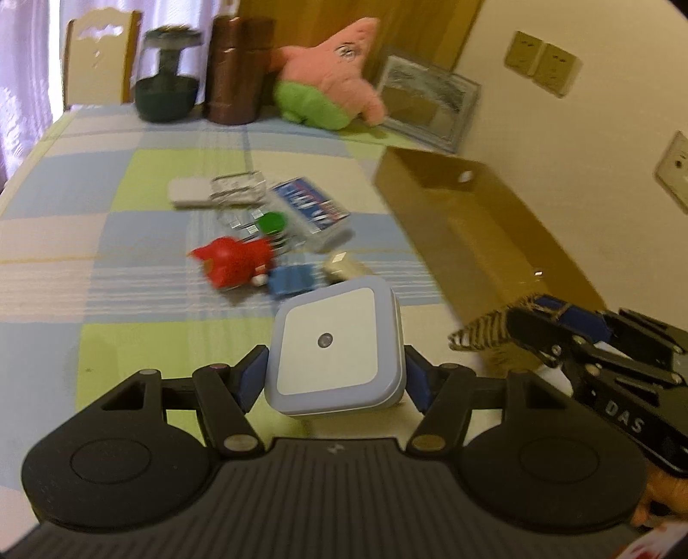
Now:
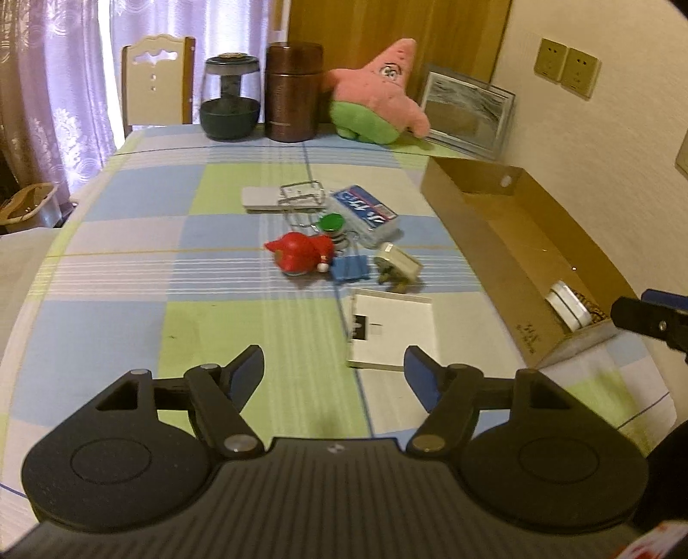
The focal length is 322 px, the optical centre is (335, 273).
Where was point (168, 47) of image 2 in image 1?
[114, 21]
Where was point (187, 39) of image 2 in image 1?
[135, 13]
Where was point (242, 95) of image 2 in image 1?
[181, 71]
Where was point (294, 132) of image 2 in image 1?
[235, 113]
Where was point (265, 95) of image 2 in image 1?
[206, 72]
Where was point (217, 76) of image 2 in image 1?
[156, 50]
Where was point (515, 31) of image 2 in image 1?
[486, 20]
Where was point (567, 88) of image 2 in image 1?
[540, 84]
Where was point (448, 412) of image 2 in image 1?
on the gripper
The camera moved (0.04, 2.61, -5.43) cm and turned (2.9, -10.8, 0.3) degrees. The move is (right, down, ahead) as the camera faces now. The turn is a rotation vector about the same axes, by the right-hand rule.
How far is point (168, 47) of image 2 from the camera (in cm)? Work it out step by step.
Match in image 1: (114, 21)
Lens distortion: too large to triangulate
Estimated depth ~ 85.2 cm
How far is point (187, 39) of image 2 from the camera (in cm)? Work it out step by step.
Match in image 1: (135, 13)
Lens distortion: too large to triangulate
Estimated depth ~ 83.5 cm
